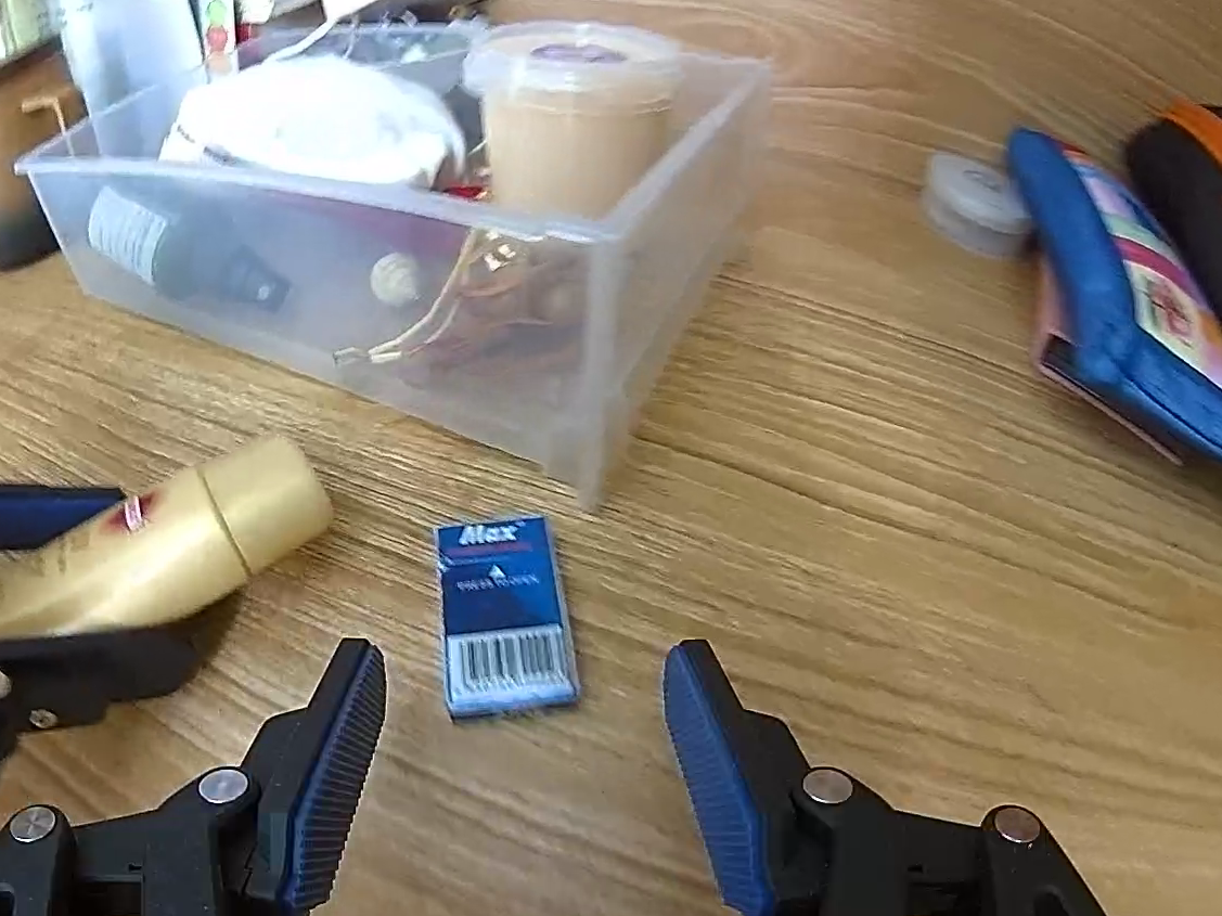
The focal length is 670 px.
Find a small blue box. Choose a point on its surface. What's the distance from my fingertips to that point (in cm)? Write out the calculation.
Where the fingertips would meet: at (526, 678), depth ≈ 12.9 cm
Small blue box: at (503, 606), depth ≈ 14.4 cm
Forward = object depth - fingertip depth = 14.4 - 12.9 = 1.5 cm
Right of the fingertips ≈ -0.5 cm
Down from the fingertips ≈ -1.2 cm
Distance = sqrt(forward^2 + right^2 + down^2) = sqrt(1.5^2 + (-0.5)^2 + (-1.2)^2) = 2.0 cm
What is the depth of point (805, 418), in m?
0.188
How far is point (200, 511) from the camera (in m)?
0.135
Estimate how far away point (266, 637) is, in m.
0.147
